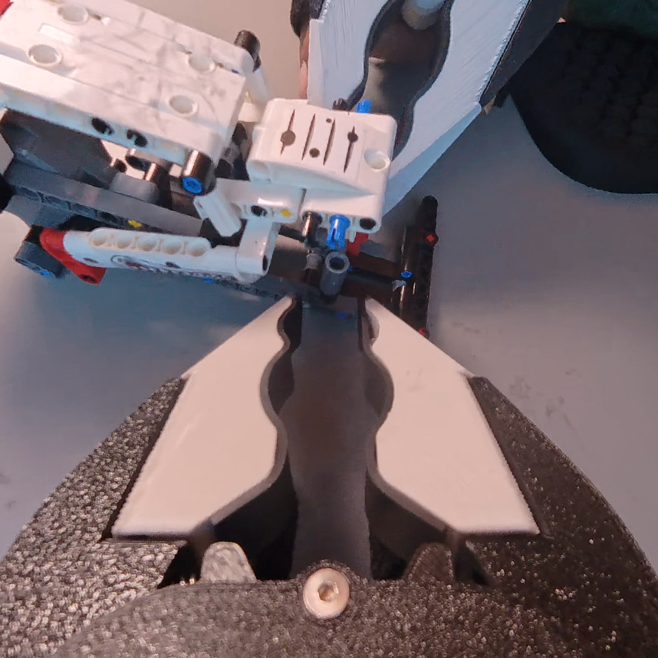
From the camera's viewpoint, the closer of the grey table seen at (582, 381) and the white slotted hood panel seen at (320, 145) is the white slotted hood panel.
From the lens, the spot at (99, 309) is about 0.165 meters away.
From the lego vehicle seen at (110, 84) to the grey table seen at (582, 381) it is 0.205 meters.
When the spot at (151, 121) and the spot at (236, 269) are compared by distance to the camera, the closer is the spot at (151, 121).
